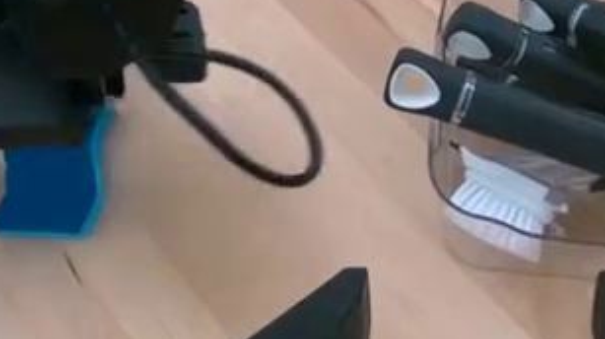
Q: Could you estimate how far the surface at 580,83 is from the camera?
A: About 0.354 m
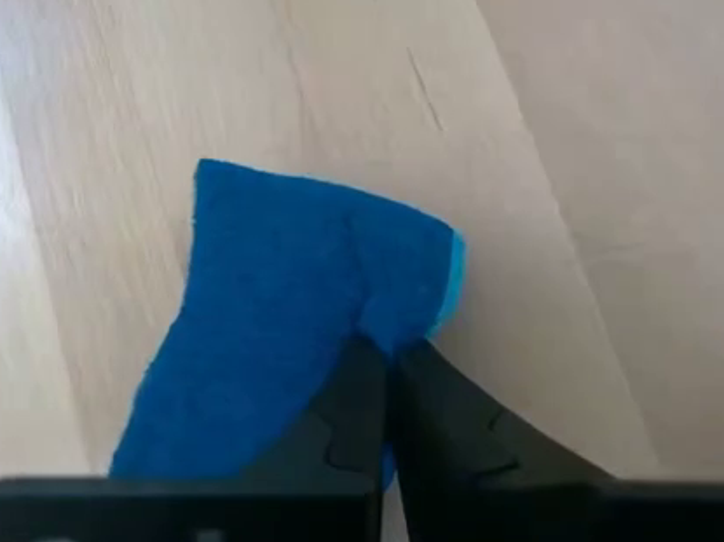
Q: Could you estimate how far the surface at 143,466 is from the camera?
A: About 0.126 m
